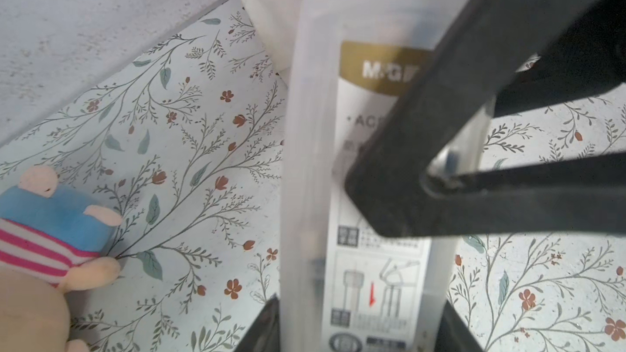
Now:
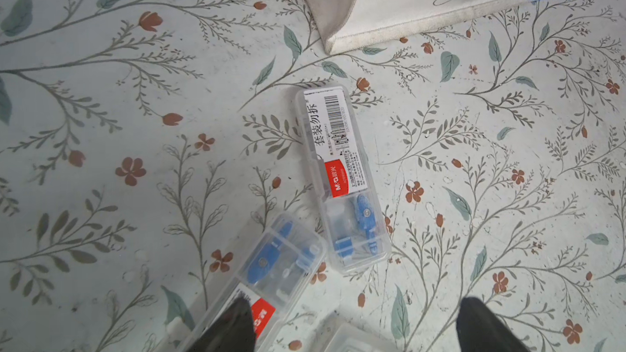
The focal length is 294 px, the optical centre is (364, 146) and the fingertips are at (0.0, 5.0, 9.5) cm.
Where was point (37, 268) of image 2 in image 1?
out of view
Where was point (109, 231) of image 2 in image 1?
[229, 334]
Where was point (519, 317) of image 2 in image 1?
[554, 327]
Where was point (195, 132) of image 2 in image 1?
[265, 249]
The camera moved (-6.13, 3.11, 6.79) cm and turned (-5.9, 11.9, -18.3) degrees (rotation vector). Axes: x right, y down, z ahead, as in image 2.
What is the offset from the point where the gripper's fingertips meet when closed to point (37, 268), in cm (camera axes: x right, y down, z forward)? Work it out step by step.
Match in image 1: out of view, so can't triangulate
Depth: about 16.3 cm
Right of the camera: about -18.2 cm
Down from the camera: about 6.4 cm
From the fingertips = (right, down, depth) - fingertips = (-18.2, 6.4, 16.3) - (0.0, 5.0, 9.5) = (-18.2, 1.4, 6.8) cm
Between the fingers? no
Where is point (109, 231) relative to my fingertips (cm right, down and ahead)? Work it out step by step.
Match in image 1: (229, 334)
Lens distortion: small, but non-square pixels can throw off triangulation
Depth: about 17.6 cm
Right of the camera: about -15.3 cm
Down from the camera: about 4.8 cm
From the fingertips = (right, down, depth) - fingertips = (-15.3, 4.8, 17.6) - (0.0, 5.0, 9.5) = (-15.3, -0.2, 8.1) cm
Between the fingers? no
